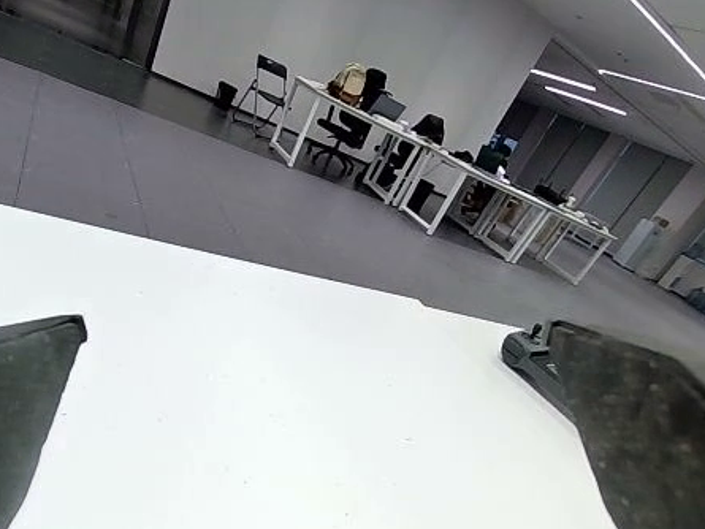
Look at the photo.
Pixel 523,385 lies at roughly 21 inches from the camera.
The estimated depth of pixel 41,412 from the camera is 3 inches.
Looking through the camera, pixel 623,382 is about 3 inches away.
Relative to the camera, pixel 102,494 sits at a depth of 7 inches.
Of pixel 72,331 and pixel 168,520, the one farther from the camera is pixel 168,520.
The estimated distance from pixel 623,382 to pixel 140,466 is 8 inches.
The z-distance from the camera to pixel 140,466 is 8 inches.
